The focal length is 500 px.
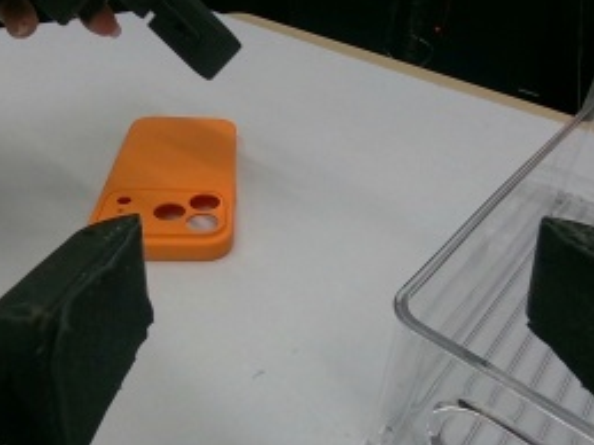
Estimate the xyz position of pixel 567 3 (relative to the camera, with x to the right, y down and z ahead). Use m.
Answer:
(0.922, -0.747, 1.672)

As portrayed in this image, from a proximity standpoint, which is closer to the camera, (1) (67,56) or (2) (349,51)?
(1) (67,56)

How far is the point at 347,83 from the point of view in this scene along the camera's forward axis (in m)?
0.49

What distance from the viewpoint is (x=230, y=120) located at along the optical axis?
39.6cm

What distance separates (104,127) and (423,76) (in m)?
0.38

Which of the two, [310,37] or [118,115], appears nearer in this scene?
[118,115]

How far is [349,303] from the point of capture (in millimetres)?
238

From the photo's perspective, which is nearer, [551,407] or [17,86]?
[551,407]

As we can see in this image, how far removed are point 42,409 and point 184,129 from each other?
30.6cm

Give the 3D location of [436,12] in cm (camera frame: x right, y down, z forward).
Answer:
(56.8, -85.4, 200.1)

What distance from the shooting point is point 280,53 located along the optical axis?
545 millimetres

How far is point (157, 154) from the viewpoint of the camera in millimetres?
316

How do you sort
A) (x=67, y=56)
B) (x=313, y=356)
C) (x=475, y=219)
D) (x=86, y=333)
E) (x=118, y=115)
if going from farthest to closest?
(x=67, y=56) > (x=118, y=115) > (x=313, y=356) > (x=475, y=219) > (x=86, y=333)

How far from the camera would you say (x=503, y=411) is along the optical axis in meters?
0.12

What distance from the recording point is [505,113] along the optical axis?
0.45 metres

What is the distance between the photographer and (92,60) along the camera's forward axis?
0.49 m

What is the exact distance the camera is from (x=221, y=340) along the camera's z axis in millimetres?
214

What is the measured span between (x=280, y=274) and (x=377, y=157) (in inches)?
5.89

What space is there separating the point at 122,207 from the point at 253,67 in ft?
0.93

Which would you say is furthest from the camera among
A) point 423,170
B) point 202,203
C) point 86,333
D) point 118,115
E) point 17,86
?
point 17,86

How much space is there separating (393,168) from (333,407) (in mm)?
200

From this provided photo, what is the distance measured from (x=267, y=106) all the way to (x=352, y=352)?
0.27m

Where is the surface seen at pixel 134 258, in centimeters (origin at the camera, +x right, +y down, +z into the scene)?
(-2.8, 0.6, 8.6)
